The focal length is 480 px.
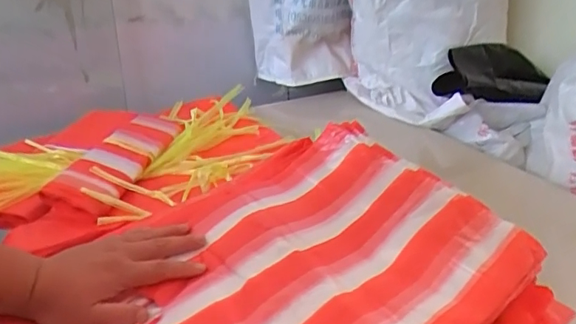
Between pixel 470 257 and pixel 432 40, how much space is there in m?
0.648

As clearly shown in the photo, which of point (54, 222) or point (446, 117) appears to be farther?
point (446, 117)

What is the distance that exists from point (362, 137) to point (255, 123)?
29.2 cm

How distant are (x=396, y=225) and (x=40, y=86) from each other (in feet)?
2.771

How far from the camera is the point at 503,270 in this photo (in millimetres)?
455

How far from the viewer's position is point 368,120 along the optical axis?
115.2cm

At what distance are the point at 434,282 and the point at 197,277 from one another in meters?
0.236

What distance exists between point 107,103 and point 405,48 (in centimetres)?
66.1

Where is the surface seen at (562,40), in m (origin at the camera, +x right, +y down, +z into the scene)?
(0.664, -0.294, 1.167)

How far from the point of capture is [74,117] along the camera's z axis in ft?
3.565

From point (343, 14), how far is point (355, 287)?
81.0 centimetres

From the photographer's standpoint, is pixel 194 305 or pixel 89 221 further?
pixel 89 221

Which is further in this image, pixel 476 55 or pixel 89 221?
pixel 476 55

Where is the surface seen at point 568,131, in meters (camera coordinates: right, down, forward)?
(0.527, -0.057, 0.903)

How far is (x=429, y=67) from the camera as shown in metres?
1.027

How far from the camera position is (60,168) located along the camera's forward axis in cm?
74.1

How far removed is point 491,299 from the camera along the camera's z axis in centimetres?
43.8

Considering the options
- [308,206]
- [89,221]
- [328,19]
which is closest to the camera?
[308,206]

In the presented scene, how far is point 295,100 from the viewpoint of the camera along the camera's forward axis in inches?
45.49

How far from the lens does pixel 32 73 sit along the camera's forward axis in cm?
101.4

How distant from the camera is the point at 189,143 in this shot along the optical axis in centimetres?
85.7

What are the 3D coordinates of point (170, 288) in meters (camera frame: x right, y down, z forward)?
(-0.118, 0.127, 0.485)

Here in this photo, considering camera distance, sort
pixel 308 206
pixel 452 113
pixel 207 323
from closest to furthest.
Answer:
pixel 207 323
pixel 308 206
pixel 452 113
